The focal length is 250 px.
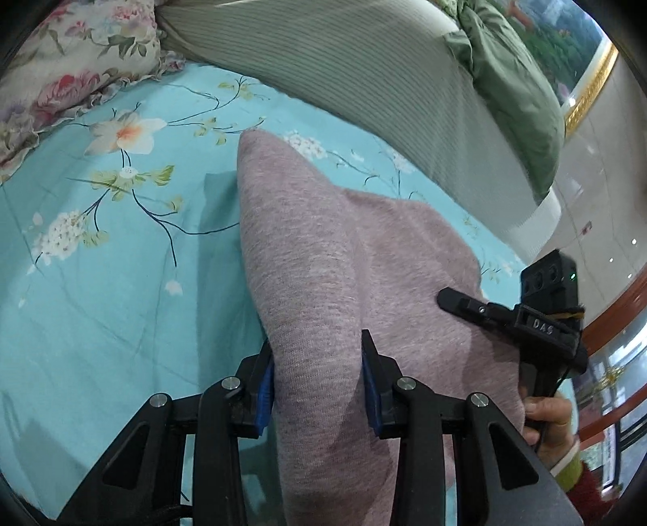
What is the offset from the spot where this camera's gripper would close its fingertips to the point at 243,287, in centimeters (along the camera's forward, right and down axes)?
(4.5, -5.4, -2.3)

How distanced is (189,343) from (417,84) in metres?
0.553

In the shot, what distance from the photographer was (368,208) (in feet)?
0.821

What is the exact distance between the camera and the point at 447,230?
9.78 inches

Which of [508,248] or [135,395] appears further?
[508,248]

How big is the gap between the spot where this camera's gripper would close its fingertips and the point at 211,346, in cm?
6.8

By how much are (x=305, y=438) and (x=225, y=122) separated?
0.344m

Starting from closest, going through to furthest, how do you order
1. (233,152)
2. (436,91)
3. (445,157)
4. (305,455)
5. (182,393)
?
(305,455) < (182,393) < (233,152) < (436,91) < (445,157)

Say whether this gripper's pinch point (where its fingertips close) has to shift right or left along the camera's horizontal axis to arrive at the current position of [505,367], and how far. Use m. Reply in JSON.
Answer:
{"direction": "right", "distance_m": 0.162}

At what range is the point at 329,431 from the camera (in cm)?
9.2

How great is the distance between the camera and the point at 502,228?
2.095 ft

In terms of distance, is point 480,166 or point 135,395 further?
point 480,166

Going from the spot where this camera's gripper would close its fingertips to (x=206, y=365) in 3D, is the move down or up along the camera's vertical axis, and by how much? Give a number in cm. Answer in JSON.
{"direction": "down", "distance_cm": 2.2}

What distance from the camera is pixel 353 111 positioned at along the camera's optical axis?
420 mm

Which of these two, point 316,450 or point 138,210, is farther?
point 138,210

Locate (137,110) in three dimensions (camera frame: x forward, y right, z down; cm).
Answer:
(20.7, -23.4, -20.8)

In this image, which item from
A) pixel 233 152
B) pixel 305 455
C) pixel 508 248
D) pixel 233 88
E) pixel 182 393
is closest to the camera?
pixel 305 455

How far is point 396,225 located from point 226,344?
19.4 centimetres

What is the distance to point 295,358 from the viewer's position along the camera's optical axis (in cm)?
10.2

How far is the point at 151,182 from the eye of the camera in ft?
0.580

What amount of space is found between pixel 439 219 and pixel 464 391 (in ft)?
0.605

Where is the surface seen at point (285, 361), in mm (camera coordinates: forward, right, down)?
(103, -15, 39)

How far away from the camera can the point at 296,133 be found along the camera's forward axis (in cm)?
33.2

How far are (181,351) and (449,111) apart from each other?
23.81 inches

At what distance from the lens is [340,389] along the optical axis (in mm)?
94

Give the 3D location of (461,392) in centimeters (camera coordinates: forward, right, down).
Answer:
(15.8, 11.3, 9.7)

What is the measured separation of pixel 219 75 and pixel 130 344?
444 mm
